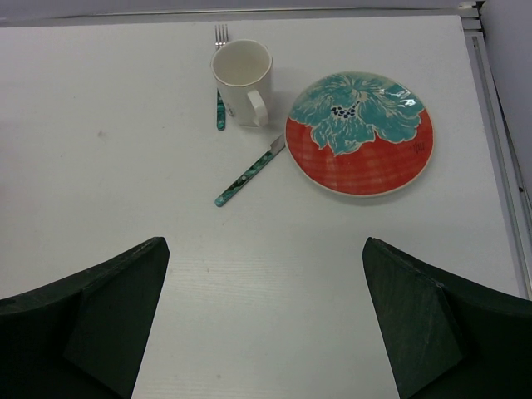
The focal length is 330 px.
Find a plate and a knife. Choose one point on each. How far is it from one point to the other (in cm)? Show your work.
Plate: at (361, 135), depth ≈ 48.9 cm
Knife: at (278, 145), depth ≈ 50.6 cm
Offset in the image plane ≈ 12.4 cm
Depth offset = 50.6 - 48.9 = 1.7 cm
Total distance = √(offset in the image plane² + depth offset²) = √(12.4² + 1.7²) = 12.5 cm
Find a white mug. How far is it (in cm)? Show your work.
Location: (241, 66)
Opposite edges: (241, 40), (241, 124)
Size in the image = 124 - 40 = 84 px
Physical size ≈ 11.8 cm
Depth = focal length · physical size / size in the image = 330 · 11.8 / 84 = 46.4 cm
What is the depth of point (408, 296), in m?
0.100
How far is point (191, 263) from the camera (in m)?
0.452
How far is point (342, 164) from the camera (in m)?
0.474
